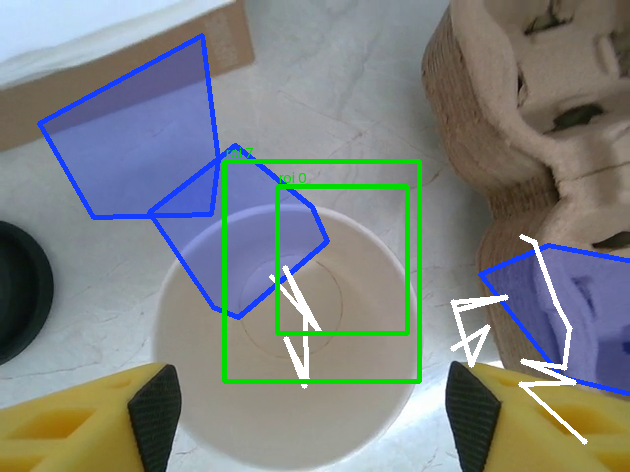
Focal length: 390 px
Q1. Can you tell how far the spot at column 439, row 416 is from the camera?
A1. 0.231m.

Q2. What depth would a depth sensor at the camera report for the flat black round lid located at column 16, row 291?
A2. 0.217m.

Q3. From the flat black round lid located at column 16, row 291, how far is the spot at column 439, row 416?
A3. 0.257m.

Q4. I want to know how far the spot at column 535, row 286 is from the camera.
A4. 0.144m.

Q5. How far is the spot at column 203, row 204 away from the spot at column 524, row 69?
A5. 0.187m.

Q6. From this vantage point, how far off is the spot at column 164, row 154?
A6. 0.238m.

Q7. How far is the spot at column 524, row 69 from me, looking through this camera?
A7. 0.185m.

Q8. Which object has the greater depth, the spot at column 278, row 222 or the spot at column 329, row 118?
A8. The spot at column 329, row 118.

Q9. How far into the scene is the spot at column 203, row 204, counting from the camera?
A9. 0.236m.

